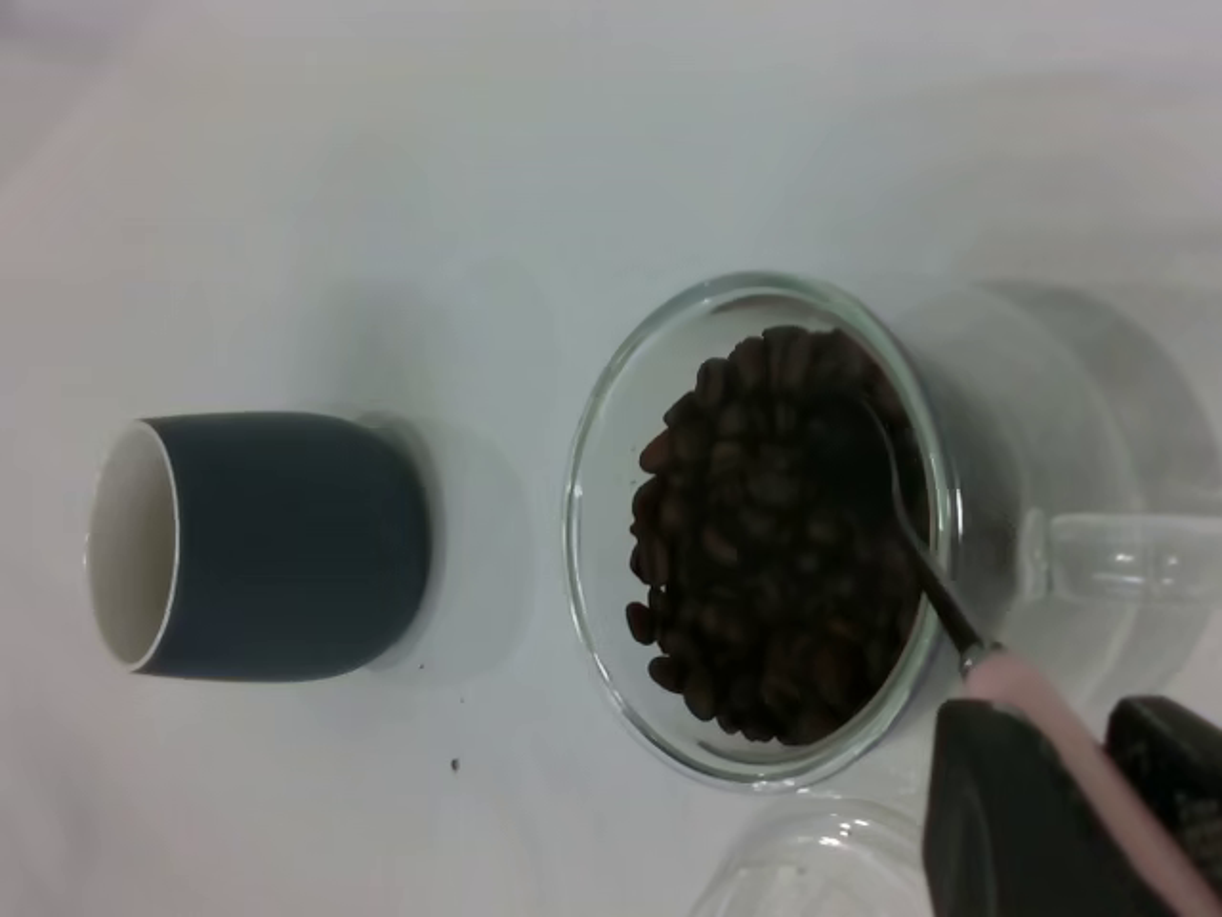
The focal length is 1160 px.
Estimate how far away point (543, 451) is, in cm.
35.8
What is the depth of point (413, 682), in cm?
40.5
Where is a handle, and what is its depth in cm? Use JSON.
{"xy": [1079, 554], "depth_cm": 22.3}
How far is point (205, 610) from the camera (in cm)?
34.9
